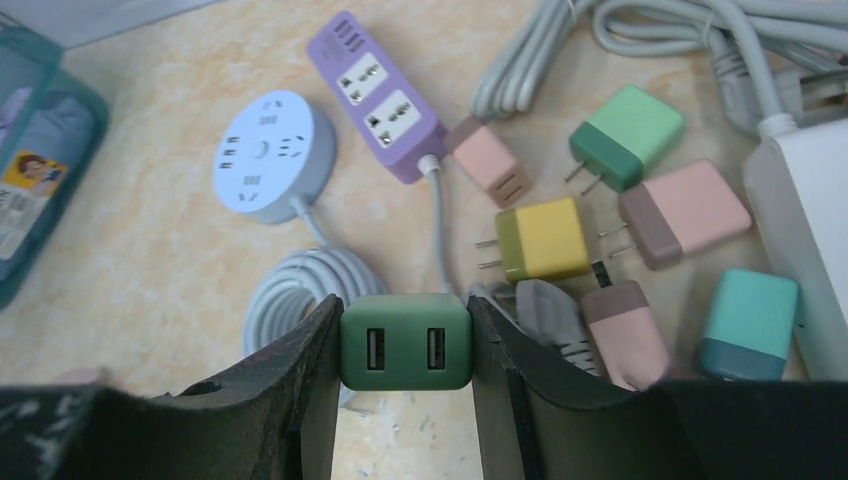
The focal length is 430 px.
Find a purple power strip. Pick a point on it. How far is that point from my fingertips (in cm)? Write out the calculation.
Where the fingertips would meet: pixel (412, 302), depth ≈ 14.9 cm
Purple power strip: pixel (396, 120), depth ≈ 29.3 cm
Forward = object depth - fingertip depth = 29.3 - 14.9 = 14.4 cm
Right of the fingertips ≈ -1.5 cm
Down from the fingertips ≈ -10.3 cm
Total distance = √(forward² + right² + down²) = √(14.4² + (-1.5)² + (-10.3)²) = 17.8 cm
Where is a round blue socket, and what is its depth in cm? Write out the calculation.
Pixel: (275, 157)
Edges: (241, 212), (310, 104)
Size in pixels = √((310 - 241)² + (212 - 104)²) = 128 px
Real size ≈ 10.0 cm
Distance from the camera = focal length · real size / size in pixels = 430 · 10.0 / 128 = 33.6 cm
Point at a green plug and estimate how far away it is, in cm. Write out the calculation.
Pixel: (628, 135)
Edges: (600, 108), (655, 163)
Size in pixels = √((655 - 600)² + (163 - 108)²) = 78 px
Real size ≈ 4.2 cm
Distance from the camera = focal length · real size / size in pixels = 430 · 4.2 / 78 = 23.2 cm
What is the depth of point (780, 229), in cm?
17.5
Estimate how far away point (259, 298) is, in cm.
29.0
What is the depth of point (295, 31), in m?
0.422
